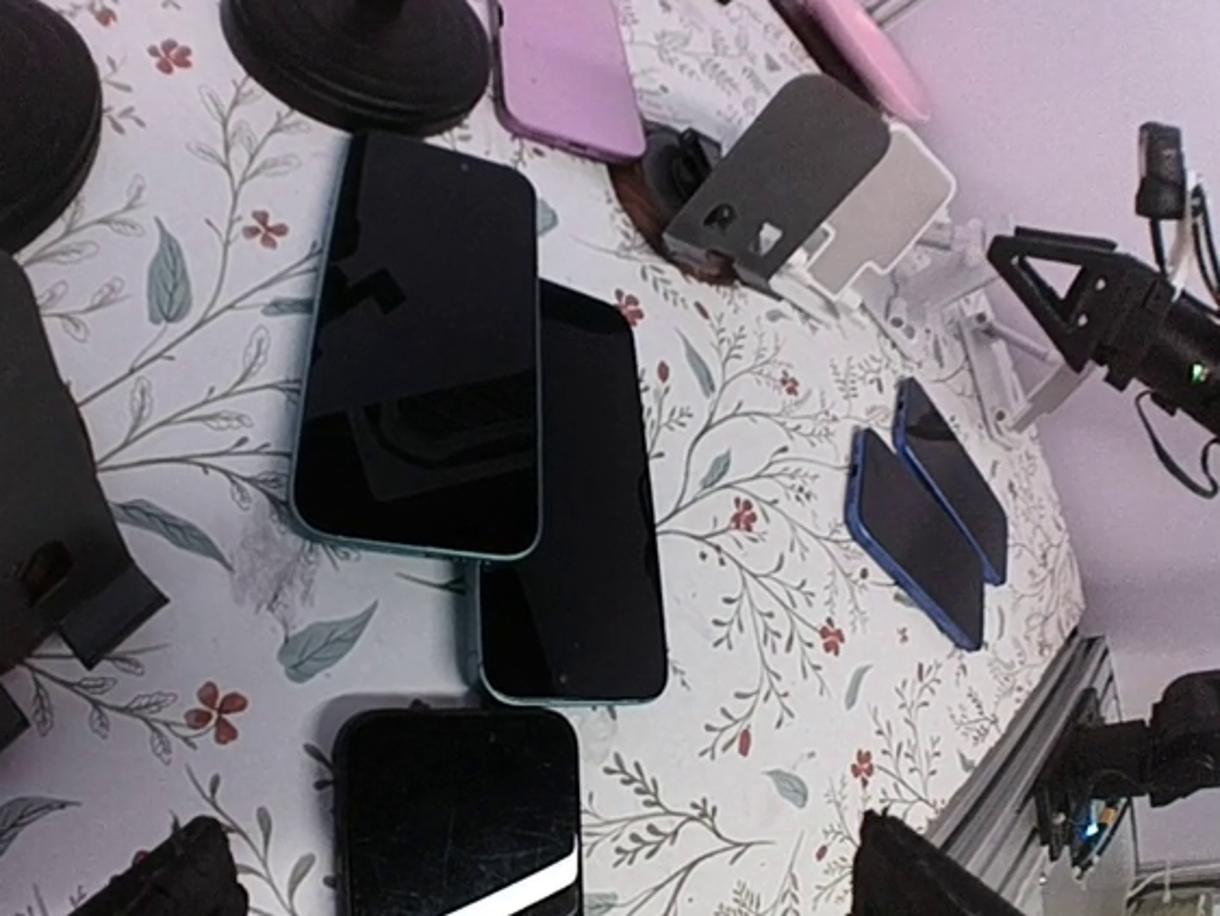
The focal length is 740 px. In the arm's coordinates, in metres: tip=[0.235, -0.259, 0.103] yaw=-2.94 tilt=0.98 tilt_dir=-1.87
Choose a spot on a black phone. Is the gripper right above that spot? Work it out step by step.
Black phone: pixel (459, 871)
Going straight down, the gripper lands at: (318, 813)
Offset right in the image ≈ 0.036 m
Offset up in the image ≈ -0.014 m
Image right, in the arm's axes = (cos(yaw), sin(yaw)) = (cos(-2.94), sin(-2.94)) = (-0.980, -0.200)
Image up, in the arm's axes = (-sin(yaw), cos(yaw)) = (0.200, -0.980)
Move = offset right × image right + offset up × image up = 0.036 × (-0.980, -0.200) + (-0.014) × (0.200, -0.980) = (-0.038, 0.007) m
New position = tip + move = (0.235, -0.259) + (-0.038, 0.007) = (0.197, -0.252) m
Length of the move = √((-0.038)² + 0.007²) = 0.039 m
Lined up (within 0.02 m)? 0.039 ≥ 0.02, so no
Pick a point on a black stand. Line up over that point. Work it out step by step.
Black stand: pixel (387, 57)
Going straight down, the gripper lands at: (318, 813)
Offset right in the image ≈ -0.015 m, after correcting for the viewing angle (in raw pixels, the point is right of the landing spot)
Offset up in the image ≈ 0.246 m
Image right, in the arm's axes = (cos(yaw), sin(yaw)) = (cos(-2.94), sin(-2.94)) = (-0.980, -0.200)
Image up, in the arm's axes = (-sin(yaw), cos(yaw)) = (0.200, -0.980)
Move = offset right × image right + offset up × image up = -0.015 × (-0.980, -0.200) + 0.246 × (0.200, -0.980) = (0.064, -0.238) m
New position = tip + move = (0.235, -0.259) + (0.064, -0.238) = (0.299, -0.497) m
Length of the move = √(0.064² + (-0.238)²) = 0.246 m
Lined up before moving (within 0.02 m)? 0.246 ≥ 0.02, so no
